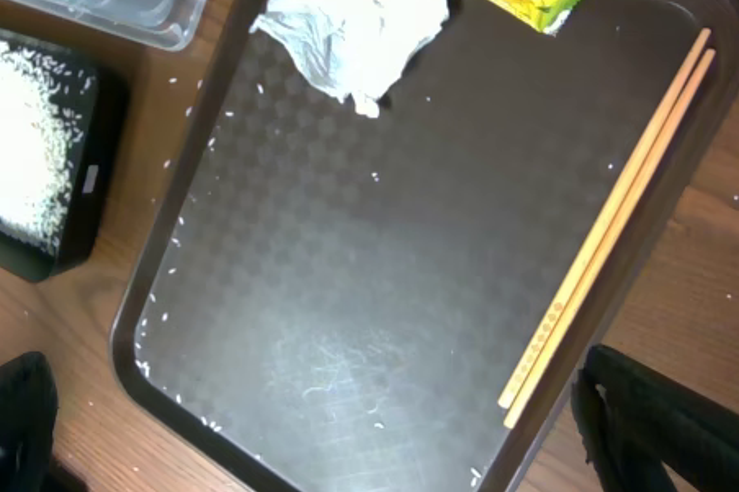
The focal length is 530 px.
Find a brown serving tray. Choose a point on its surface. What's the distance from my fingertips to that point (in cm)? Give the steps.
Where the fingertips would meet: at (304, 396), depth ≈ 9.5 cm
Brown serving tray: at (327, 321), depth ≈ 36.8 cm
Ahead = object depth − fingertip depth = 36.8 − 9.5 = 27.3 cm
Right of the fingertips ≈ 1.5 cm
Down from the fingertips ≈ 4.8 cm
Total distance = √(ahead² + right² + down²) = √(27.3² + 1.5² + 4.8²) = 27.8 cm
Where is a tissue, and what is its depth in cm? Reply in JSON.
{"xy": [360, 13], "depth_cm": 32.7}
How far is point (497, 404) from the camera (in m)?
0.33
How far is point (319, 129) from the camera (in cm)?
36.8
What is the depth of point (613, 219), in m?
0.30
